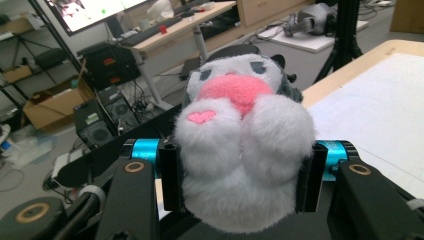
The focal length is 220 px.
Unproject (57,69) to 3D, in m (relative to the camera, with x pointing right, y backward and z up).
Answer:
(-1.767, -2.467, 0.570)

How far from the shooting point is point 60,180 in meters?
0.180

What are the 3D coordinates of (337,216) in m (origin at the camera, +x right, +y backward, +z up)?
(0.042, -0.072, -0.033)

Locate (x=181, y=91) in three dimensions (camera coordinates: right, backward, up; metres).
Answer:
(-0.283, -2.065, 0.263)

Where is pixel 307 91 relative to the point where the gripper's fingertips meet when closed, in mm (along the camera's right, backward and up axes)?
(222, -410, 74)

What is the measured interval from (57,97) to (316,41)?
2490mm

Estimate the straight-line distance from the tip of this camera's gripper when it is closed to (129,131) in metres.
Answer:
0.118

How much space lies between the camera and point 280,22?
9.233 ft

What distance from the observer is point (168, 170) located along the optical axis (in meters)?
0.079

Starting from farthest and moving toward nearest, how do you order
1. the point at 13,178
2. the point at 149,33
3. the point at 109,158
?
the point at 13,178, the point at 149,33, the point at 109,158

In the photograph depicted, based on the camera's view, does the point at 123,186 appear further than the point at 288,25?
No

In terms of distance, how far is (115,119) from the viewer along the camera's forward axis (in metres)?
1.518

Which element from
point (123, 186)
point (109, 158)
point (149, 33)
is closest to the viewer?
point (123, 186)

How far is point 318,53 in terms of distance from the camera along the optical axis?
1965 mm

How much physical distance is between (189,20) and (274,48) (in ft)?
3.916

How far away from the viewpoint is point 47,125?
2.050m

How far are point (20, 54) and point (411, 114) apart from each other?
10.608ft

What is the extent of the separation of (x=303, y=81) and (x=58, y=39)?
2.384 m

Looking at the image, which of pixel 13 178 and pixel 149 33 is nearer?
pixel 149 33

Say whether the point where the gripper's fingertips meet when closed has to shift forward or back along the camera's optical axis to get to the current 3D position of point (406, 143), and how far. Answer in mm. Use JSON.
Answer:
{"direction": "forward", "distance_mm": 215}

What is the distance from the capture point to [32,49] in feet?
7.860

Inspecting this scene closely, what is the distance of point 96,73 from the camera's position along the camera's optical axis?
7.941 ft

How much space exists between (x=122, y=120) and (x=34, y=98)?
1224 mm

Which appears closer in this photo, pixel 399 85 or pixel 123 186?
pixel 123 186

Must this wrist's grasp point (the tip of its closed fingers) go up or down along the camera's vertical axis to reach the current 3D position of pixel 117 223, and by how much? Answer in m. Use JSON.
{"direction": "down", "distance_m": 0.017}

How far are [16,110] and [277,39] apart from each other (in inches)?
111.89

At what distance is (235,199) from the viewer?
6.4cm
